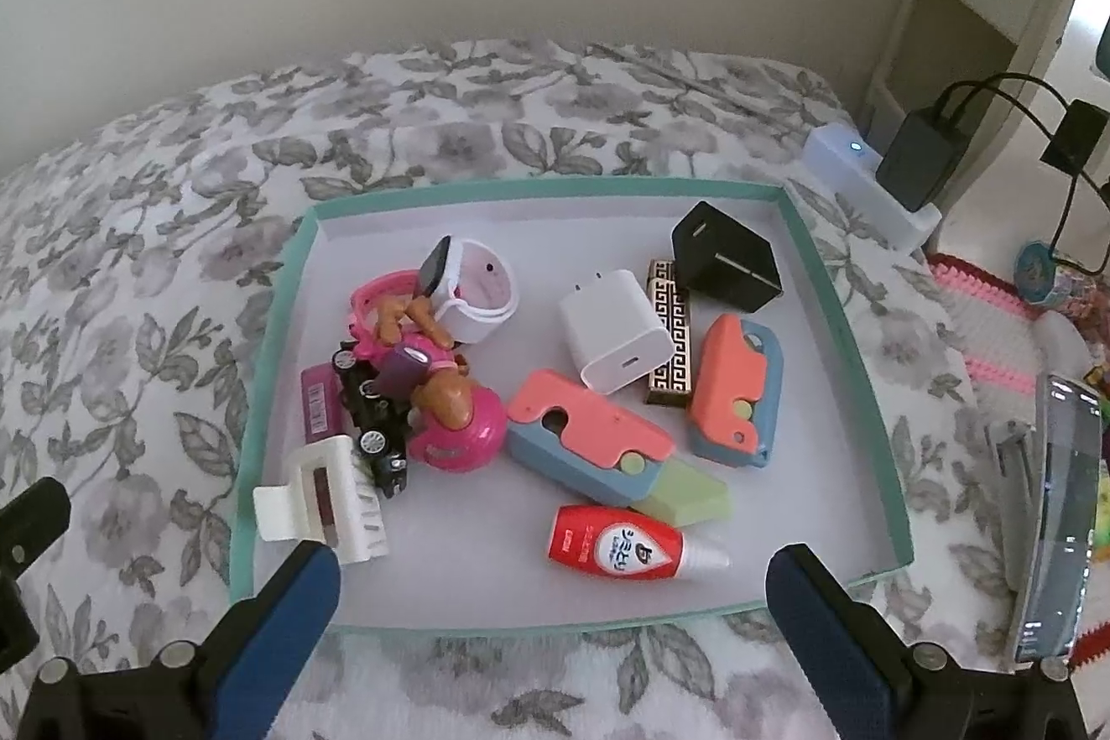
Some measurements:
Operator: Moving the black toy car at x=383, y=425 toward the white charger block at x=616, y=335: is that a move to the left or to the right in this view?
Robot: right
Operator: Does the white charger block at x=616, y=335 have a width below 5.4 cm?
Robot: yes
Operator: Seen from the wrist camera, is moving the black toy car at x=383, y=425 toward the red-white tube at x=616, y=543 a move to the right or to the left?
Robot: right
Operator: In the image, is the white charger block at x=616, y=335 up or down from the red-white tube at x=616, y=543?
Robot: up
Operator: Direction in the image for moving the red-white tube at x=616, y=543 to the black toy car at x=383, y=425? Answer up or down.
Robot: up
